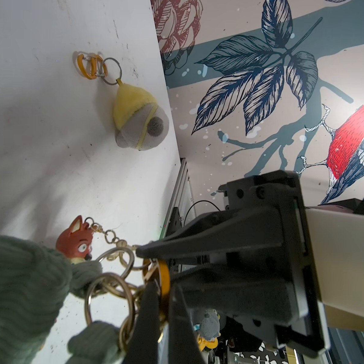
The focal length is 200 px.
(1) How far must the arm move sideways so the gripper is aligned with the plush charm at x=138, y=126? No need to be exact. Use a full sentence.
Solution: Laterally, the plush charm at x=138, y=126 lies away from the gripper tips by 0.03 m to the left.
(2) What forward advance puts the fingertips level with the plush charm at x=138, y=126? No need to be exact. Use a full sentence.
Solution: The forward distance from the fingertips along the gripper's pointing direction to the plush charm at x=138, y=126 is 0.18 m.
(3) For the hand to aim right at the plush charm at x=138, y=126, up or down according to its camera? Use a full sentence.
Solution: In image space, the end effector points at the plush charm at x=138, y=126 after moving up.
